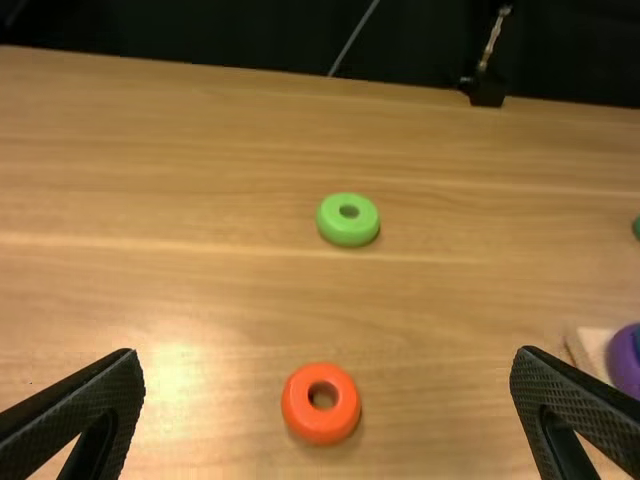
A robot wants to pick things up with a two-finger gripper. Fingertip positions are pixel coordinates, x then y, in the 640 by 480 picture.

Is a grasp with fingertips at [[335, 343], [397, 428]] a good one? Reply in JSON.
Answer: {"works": false, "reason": "slips"}

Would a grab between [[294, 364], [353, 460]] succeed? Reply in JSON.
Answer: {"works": true}

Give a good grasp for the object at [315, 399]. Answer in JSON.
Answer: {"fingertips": [[263, 392], [376, 426]]}

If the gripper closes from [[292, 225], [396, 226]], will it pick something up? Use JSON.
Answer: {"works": true}

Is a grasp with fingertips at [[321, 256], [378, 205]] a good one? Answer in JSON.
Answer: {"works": true}

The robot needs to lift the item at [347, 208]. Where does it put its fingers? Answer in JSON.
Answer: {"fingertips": [[303, 217], [389, 234]]}

